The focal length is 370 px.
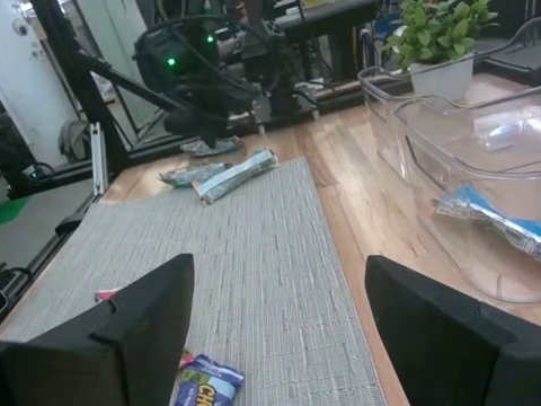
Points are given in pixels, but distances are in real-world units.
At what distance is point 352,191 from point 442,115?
0.418 feet

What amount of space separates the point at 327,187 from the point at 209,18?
0.297 m

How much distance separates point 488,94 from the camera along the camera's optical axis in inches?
23.10

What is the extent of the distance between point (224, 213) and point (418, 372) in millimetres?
404

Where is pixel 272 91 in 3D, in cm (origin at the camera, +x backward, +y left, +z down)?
(-69.5, -0.2, -20.9)

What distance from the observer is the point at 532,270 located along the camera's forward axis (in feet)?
0.913

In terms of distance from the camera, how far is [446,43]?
52.0 centimetres

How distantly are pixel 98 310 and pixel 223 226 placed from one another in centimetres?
38.1

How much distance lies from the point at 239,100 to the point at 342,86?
27.9 centimetres

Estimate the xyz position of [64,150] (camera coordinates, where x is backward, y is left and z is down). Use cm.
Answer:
(-358.4, 209.3, -53.3)

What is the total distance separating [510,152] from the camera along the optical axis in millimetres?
421

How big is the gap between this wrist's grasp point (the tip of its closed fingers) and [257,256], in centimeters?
27.0

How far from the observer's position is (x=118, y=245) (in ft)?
1.550

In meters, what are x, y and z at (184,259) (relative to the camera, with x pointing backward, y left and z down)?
(-0.098, 0.023, 0.015)

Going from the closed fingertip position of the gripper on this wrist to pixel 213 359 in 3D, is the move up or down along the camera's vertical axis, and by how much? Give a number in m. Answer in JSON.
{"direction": "down", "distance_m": 0.100}

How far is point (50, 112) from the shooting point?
347.3cm

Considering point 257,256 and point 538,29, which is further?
point 538,29

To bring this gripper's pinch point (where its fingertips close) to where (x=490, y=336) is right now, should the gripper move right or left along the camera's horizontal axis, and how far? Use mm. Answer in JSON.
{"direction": "right", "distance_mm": 34}

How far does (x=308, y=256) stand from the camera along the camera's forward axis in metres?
0.357

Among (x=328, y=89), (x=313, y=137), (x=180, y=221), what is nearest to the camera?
(x=180, y=221)

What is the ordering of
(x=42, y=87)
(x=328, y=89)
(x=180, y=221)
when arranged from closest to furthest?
1. (x=180, y=221)
2. (x=328, y=89)
3. (x=42, y=87)

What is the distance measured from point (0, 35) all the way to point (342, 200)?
3.962 m

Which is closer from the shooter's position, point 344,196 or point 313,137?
point 344,196

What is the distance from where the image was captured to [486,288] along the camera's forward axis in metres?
0.277

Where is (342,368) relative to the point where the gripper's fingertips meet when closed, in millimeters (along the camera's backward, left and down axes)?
(-137, -44, 91)

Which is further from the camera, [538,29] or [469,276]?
[538,29]

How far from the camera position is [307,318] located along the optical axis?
0.290 m
